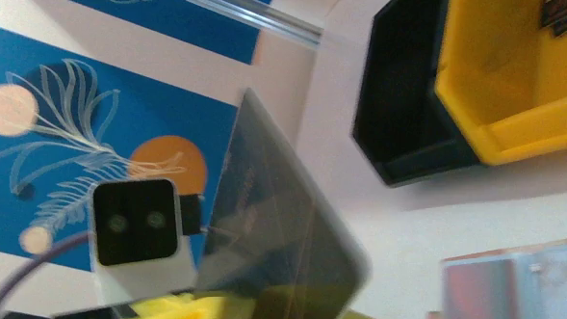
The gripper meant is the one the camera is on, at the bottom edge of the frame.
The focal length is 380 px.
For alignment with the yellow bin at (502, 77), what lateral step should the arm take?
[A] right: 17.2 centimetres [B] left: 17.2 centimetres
A
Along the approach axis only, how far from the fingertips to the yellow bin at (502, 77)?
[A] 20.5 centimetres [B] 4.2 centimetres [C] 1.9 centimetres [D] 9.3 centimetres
A
